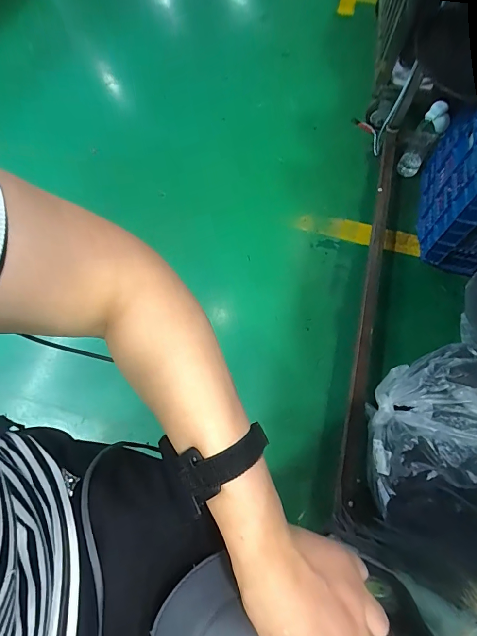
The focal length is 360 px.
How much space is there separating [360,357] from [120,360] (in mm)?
696

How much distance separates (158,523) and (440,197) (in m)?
1.052

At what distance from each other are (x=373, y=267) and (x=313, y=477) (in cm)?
56.4

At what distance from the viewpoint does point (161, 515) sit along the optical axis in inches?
13.75

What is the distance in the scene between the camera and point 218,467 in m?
0.243

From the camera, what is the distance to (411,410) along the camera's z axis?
2.459ft

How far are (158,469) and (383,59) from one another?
4.388 ft

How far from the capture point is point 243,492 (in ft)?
0.797

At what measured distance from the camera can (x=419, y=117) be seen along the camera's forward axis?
3.684 ft

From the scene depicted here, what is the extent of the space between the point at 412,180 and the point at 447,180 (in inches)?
9.83

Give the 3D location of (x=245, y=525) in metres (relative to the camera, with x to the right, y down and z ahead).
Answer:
(0.004, 0.137, 0.239)

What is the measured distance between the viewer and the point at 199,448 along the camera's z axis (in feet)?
0.820

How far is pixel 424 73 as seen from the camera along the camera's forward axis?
38.51 inches

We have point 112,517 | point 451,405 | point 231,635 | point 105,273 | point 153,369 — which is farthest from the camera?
point 451,405

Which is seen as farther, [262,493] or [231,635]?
[231,635]

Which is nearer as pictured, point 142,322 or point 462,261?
point 142,322

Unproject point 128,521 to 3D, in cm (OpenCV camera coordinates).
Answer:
(-10.4, 19.3, 34.3)

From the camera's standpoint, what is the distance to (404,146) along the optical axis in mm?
1187

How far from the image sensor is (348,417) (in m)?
0.785

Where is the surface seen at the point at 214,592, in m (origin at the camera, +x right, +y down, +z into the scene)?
(-0.020, 0.229, 0.302)

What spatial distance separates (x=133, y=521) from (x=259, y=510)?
0.533 feet

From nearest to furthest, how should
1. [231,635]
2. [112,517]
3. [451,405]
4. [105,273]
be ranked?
1. [105,273]
2. [231,635]
3. [112,517]
4. [451,405]

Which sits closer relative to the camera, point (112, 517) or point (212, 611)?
point (212, 611)
